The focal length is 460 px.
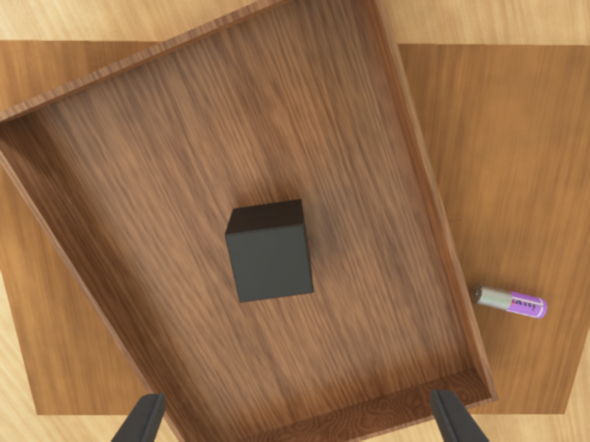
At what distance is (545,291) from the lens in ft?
1.10

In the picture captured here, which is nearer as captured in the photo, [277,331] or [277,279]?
[277,279]

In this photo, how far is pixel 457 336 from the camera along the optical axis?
34.5 cm

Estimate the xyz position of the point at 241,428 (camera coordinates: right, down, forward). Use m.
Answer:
(-0.043, 0.168, 0.375)

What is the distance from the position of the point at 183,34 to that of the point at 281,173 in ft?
0.33

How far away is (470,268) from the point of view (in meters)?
0.33

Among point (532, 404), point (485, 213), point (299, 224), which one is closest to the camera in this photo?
point (299, 224)

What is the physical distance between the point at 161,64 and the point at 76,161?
8.3 centimetres

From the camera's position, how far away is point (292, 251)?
26.7 centimetres

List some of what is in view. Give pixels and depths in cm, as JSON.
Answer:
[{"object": "block", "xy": [269, 250], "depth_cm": 26.7}, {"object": "battery", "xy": [508, 300], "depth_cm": 32.2}, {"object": "tray", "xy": [244, 141], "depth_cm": 28.9}]

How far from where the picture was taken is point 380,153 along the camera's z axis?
29.3 cm

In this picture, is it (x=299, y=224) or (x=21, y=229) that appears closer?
(x=299, y=224)

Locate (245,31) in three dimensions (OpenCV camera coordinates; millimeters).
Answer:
(-28, -109, 266)

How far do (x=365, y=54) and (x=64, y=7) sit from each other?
17.5cm

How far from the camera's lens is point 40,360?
1.154 ft

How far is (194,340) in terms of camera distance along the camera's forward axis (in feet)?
1.12

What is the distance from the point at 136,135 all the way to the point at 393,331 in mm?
224

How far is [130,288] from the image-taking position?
32.7 cm
